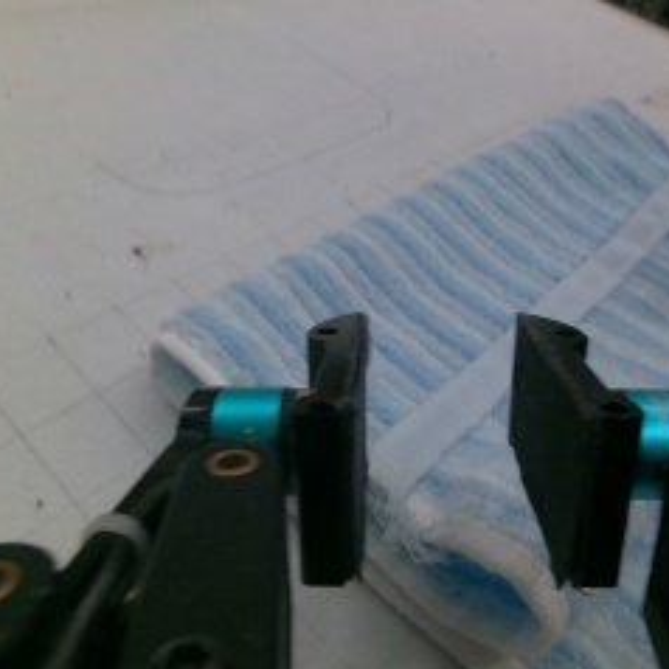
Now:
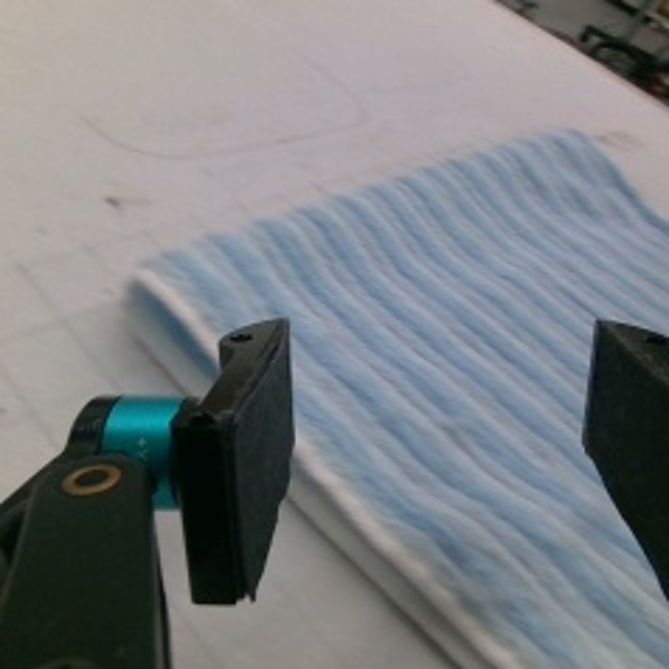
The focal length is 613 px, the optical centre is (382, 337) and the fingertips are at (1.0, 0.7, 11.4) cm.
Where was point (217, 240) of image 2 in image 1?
[242, 287]
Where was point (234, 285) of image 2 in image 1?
[262, 336]
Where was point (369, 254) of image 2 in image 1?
[407, 274]
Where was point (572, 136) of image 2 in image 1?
[609, 107]
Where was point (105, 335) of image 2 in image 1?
[141, 404]
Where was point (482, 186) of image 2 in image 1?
[519, 179]
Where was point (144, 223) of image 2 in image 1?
[172, 271]
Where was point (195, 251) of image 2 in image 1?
[219, 303]
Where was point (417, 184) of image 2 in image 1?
[449, 188]
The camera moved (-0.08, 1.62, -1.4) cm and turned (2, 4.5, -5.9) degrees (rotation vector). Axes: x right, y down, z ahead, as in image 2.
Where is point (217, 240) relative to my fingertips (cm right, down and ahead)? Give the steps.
Same point in image 1: (242, 287)
Lens distortion: small
Without the rotation = (242, 287) rotated by (-2, -4.5, 5.9) degrees = (196, 291)
Shift in y = 291 - 240 = 51 px
Pixels from centre = 291 - 337 = -46 px
Depth = (focal length * move down - pixels from centre * move ahead) / shift = (613 * 1.62 - (-46) * (-1.4)) / 51 = (993.06 - 64.4) / 51 = 928.66 / 51 = 18.2 cm
Right of the camera = (x - centre x) * depth / focal length = (217 - 382) * 18.2 / 613 = -4.9 cm
Down from the camera = (y - centre y) * depth / focal length = (240 - 337) * 18.2 / 613 = -2.9 cm
From the fingertips = (right, down, depth) - fingertips = (-4.9, -2.9, 18.2) - (1.0, 0.7, 11.4) = (-5.9, -3.6, 6.8) cm
Is that point where the fingertips would close? no
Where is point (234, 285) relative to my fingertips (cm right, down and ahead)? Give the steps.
Same point in image 1: (262, 336)
Lens distortion: small
Without the rotation = (262, 336) rotated by (-2, -4.5, 5.9) degrees = (211, 342)
Shift in y = 342 - 285 = 57 px
Pixels from centre = 342 - 337 = 5 px
Depth = (focal length * move down - pixels from centre * move ahead) / shift = (613 * 1.62 - 5 * (-1.4)) / 57 = (993.06 - (-7)) / 57 = 1000.06 / 57 = 17.5 cm
Right of the camera = (x - centre x) * depth / focal length = (234 - 382) * 17.5 / 613 = -4.2 cm
Down from the camera = (y - centre y) * depth / focal length = (285 - 337) * 17.5 / 613 = -1.5 cm
From the fingertips = (right, down, depth) - fingertips = (-4.2, -1.5, 17.5) - (1.0, 0.7, 11.4) = (-5.2, -2.2, 6.1) cm
Is that point where the fingertips would close? no
